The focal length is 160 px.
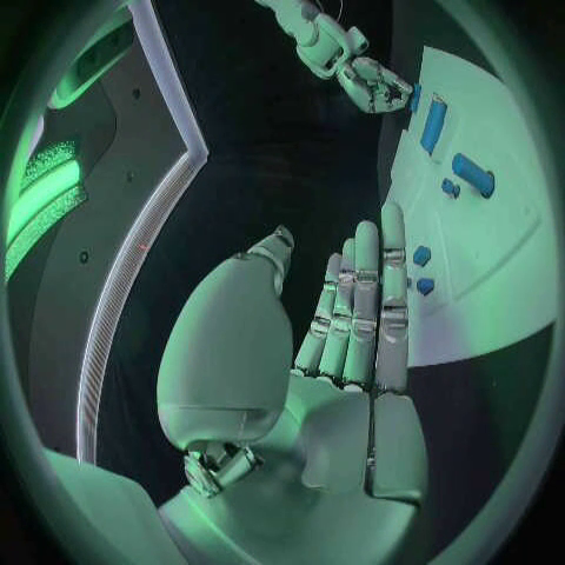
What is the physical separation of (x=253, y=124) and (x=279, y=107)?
0.241m

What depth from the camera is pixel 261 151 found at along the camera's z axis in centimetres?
97.3

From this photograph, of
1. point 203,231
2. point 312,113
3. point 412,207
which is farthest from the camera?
point 203,231

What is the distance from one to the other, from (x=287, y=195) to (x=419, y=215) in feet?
2.301

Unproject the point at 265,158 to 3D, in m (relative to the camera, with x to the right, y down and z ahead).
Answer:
(-0.127, -0.653, 0.935)

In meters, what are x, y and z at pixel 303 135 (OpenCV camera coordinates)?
(0.105, -0.687, 0.794)

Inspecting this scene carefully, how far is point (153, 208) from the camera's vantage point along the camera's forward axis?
4.135 ft

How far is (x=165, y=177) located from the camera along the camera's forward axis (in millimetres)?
1223

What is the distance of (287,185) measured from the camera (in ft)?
2.635

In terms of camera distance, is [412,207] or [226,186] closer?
[412,207]

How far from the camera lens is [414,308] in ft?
0.553

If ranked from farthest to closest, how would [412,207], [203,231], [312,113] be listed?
[203,231] > [312,113] > [412,207]

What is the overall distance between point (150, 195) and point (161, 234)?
13.98 inches

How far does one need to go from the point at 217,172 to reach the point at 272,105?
25.45 inches

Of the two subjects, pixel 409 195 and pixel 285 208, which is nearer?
pixel 409 195

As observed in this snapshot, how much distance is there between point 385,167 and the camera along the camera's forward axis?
1.116 ft

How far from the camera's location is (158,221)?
1.345 meters

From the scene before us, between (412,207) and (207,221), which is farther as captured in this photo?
(207,221)

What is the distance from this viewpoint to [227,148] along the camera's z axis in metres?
1.155

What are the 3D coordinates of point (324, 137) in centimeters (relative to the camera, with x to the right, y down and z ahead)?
(21.6, -64.5, 74.1)

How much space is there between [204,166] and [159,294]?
1030 millimetres

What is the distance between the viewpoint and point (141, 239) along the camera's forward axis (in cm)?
130.6

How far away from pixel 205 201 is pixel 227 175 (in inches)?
9.30
